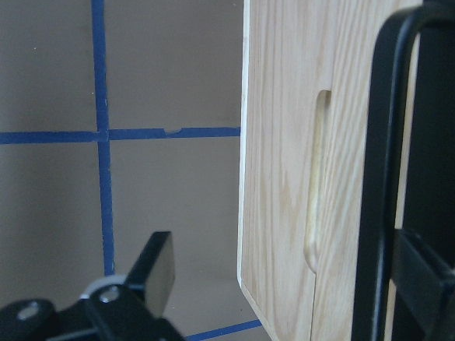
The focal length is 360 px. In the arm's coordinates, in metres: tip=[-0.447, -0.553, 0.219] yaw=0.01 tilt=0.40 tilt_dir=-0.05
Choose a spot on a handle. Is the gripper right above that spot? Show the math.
Handle: at (400, 29)
Spot straight below the gripper: (183, 145)
Gap right in the picture ≈ 0.032 m
Gap up in the picture ≈ 0.086 m
Picture right, in the arm's axes = (cos(yaw), sin(yaw)) = (cos(0.01), sin(0.01)) = (1.000, 0.010)
Picture up, in the arm's axes = (-sin(yaw), cos(yaw)) = (-0.010, 1.000)
Move = gap right * picture right + gap up * picture up = 0.032 * (1.000, 0.010) + 0.086 * (-0.010, 1.000) = (0.031, 0.086) m
New position = tip + move = (-0.447, -0.553) + (0.031, 0.086) = (-0.416, -0.467) m
Distance to move = sqrt(0.031^2 + 0.086^2) = 0.091 m
Lined up (within 0.02 m)? 0.091 >= 0.02, so no
